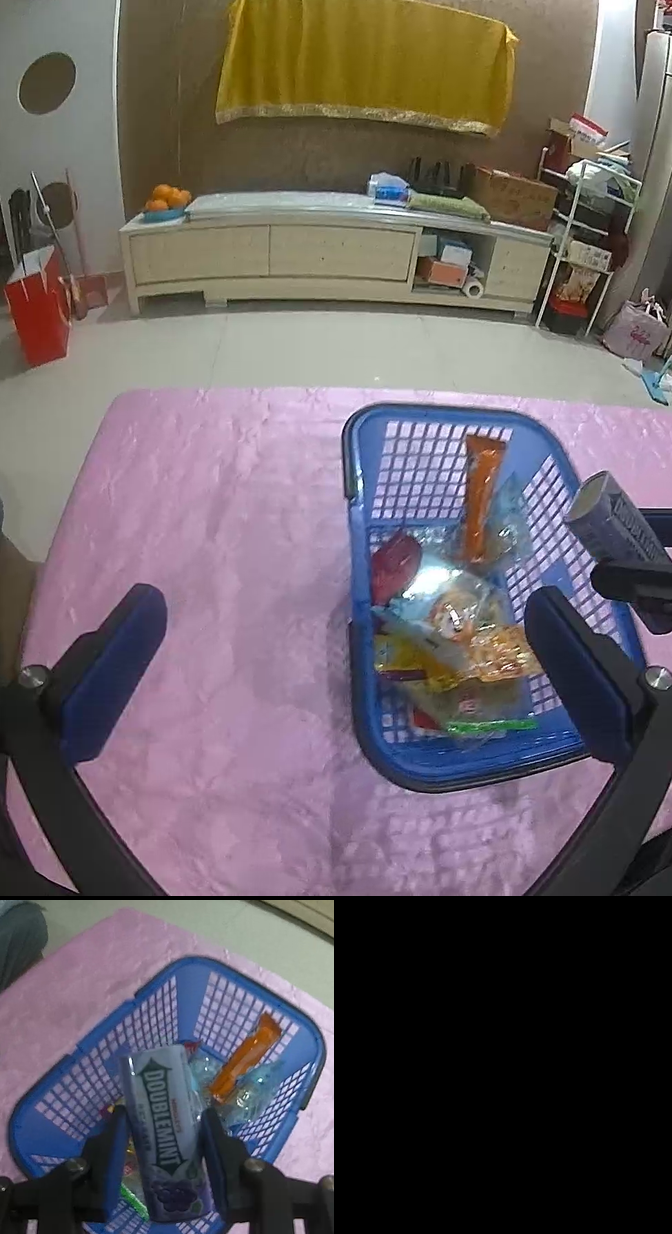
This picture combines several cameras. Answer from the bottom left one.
- Give me the width of the grey-purple Doublemint gum pack @ (x=163, y=1120), please.
- 2.6 cm
- So how far away from us is the blue plastic basket @ (x=315, y=1029) in this picture?
- 22.6 cm
- Need to know the nearer one: the grey-purple Doublemint gum pack @ (x=163, y=1120) or the orange stick pack @ (x=243, y=1063).
- the grey-purple Doublemint gum pack
